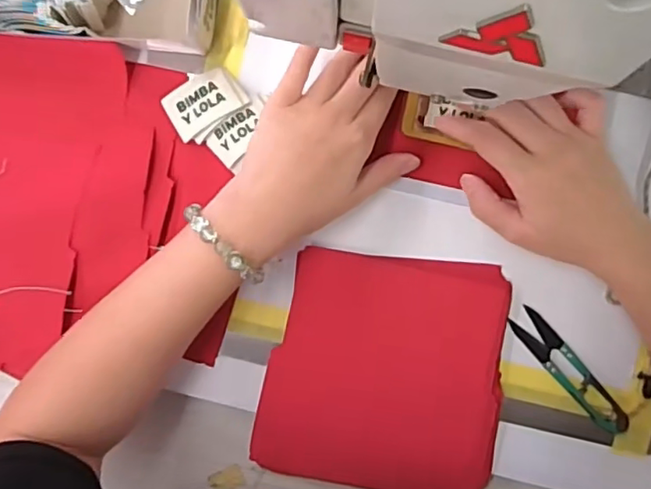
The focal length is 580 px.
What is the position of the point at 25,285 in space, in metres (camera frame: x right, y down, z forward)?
(-0.199, 0.027, 0.383)

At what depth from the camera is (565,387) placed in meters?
0.40

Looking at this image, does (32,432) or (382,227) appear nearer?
(32,432)

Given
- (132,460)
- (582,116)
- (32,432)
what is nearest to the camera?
(32,432)

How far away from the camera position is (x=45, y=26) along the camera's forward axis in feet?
1.23

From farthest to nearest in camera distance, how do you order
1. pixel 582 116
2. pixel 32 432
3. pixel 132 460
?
pixel 132 460, pixel 582 116, pixel 32 432

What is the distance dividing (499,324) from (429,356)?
5.2cm

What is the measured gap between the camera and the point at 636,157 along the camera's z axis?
402mm

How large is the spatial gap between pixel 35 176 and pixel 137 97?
0.09m

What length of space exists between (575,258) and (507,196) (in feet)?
0.19

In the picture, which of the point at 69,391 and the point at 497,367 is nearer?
the point at 69,391

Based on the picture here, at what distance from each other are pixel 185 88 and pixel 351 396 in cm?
23.9

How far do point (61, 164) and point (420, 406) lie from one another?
0.29 metres

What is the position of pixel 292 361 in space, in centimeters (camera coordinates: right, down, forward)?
(-2.2, 8.0, 39.5)

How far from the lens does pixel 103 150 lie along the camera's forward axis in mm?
395

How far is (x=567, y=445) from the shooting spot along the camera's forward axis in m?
0.41

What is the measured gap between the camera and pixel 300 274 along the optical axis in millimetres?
399

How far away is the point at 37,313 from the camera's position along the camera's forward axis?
39.0cm

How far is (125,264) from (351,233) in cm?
15.5

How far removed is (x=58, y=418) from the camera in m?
0.34

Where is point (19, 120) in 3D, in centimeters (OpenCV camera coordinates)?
(-20.9, -8.5, 39.6)

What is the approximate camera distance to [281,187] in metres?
0.34

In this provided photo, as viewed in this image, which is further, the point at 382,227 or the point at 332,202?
the point at 382,227
